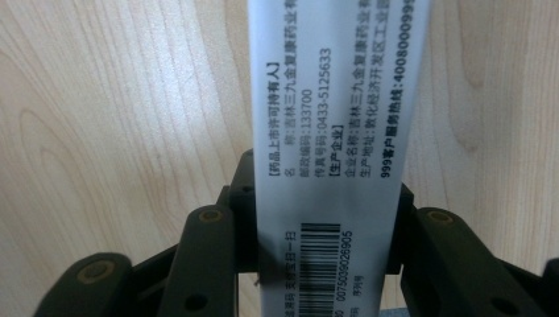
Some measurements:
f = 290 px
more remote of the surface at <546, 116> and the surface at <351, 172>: surface at <546, 116>
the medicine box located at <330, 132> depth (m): 0.060
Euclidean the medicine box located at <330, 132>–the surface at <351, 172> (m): 0.011
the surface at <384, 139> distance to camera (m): 0.061
